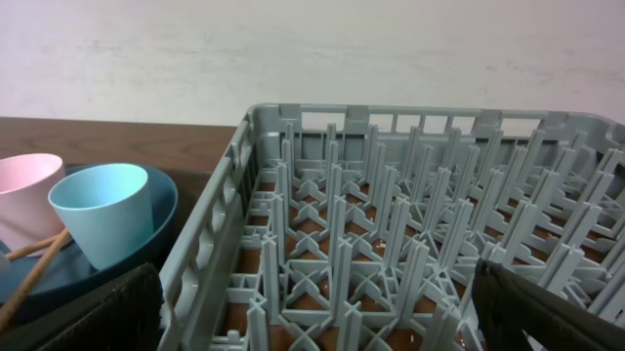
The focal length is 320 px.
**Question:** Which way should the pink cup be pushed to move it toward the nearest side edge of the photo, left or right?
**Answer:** Left.

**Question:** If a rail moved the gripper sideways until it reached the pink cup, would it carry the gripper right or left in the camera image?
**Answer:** Left.

